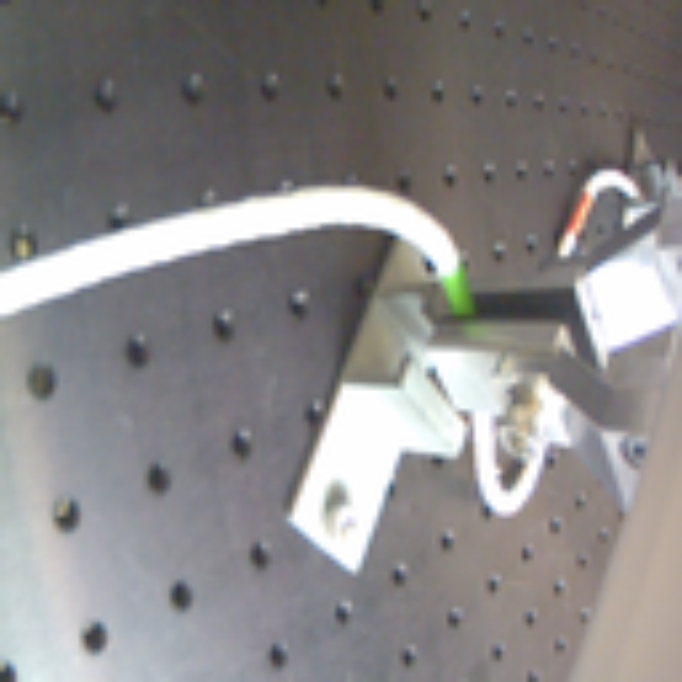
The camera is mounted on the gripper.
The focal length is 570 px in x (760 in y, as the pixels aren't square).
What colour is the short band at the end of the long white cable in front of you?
The band is bright green.

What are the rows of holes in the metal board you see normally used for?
Bolting down parts

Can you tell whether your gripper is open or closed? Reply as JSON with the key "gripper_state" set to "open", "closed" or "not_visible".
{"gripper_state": "not_visible"}

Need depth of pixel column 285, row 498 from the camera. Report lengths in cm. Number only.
15.9

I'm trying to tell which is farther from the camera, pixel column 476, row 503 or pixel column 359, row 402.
pixel column 476, row 503

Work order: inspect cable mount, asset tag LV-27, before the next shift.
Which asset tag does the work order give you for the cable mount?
The asset tag is LV-27.

